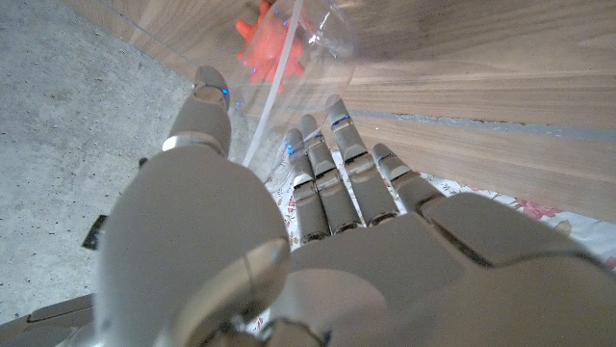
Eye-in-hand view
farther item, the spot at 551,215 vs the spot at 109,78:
spot at 109,78
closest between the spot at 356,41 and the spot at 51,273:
spot at 356,41
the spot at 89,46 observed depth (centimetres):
52
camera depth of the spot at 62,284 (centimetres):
61
